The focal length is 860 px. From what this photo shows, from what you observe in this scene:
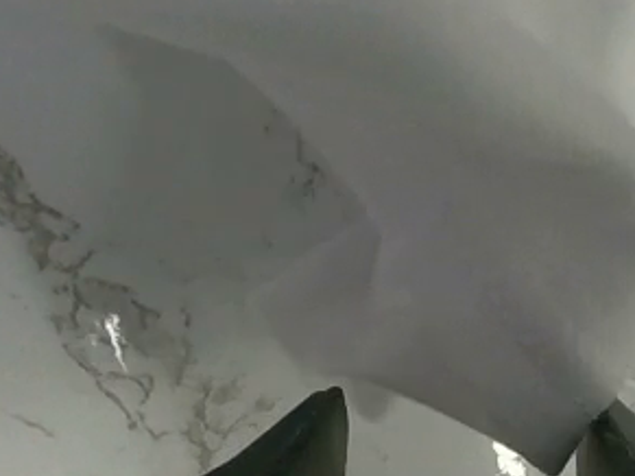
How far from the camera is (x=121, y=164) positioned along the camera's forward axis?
14.7 centimetres

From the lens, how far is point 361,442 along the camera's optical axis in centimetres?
18.4

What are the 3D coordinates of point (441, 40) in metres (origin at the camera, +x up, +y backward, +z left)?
(0.034, -0.150, -0.022)

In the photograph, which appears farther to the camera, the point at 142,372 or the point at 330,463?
the point at 142,372

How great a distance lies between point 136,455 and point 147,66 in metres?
0.08

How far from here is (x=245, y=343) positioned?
167 millimetres

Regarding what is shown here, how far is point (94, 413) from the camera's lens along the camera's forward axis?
0.544ft

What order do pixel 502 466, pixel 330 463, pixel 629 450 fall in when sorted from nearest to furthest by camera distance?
pixel 629 450 < pixel 330 463 < pixel 502 466

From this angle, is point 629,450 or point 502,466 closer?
point 629,450

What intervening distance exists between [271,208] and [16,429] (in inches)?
2.42

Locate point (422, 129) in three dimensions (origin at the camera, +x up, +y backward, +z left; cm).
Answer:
(2.0, -15.7, -1.9)

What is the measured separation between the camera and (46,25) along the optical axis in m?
0.14

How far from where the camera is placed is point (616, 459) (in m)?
0.10

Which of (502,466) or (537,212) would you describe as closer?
(537,212)

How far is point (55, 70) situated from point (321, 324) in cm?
6.4

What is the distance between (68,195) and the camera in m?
0.15

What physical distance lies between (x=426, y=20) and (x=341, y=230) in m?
0.04

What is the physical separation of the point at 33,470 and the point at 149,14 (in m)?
0.09

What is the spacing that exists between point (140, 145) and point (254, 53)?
2.4 cm

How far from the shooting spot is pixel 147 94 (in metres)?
0.14

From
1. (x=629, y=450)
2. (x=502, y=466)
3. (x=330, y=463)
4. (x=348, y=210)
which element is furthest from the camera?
(x=502, y=466)

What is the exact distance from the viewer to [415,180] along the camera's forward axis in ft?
0.53

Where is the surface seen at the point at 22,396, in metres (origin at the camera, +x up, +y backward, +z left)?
(-0.028, -0.161, 0.051)
